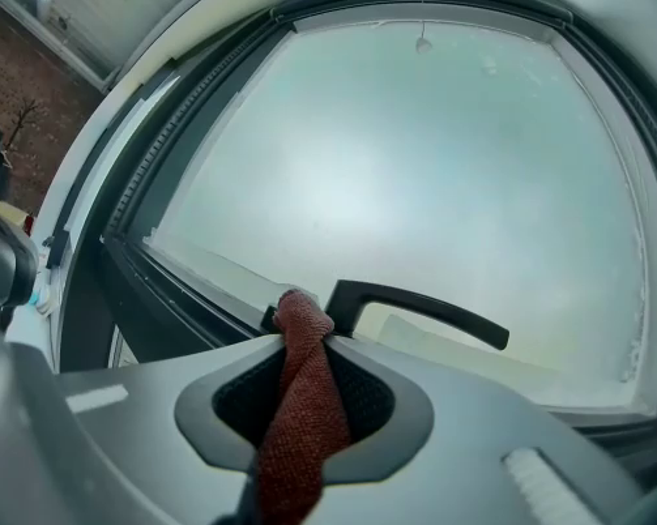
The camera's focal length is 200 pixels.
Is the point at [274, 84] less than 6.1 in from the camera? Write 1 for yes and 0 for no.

0

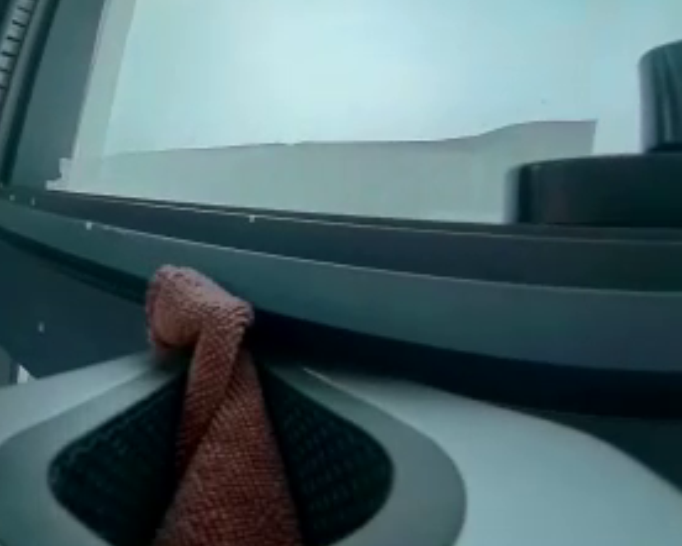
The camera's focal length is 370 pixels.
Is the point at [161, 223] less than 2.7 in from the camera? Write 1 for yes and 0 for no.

0

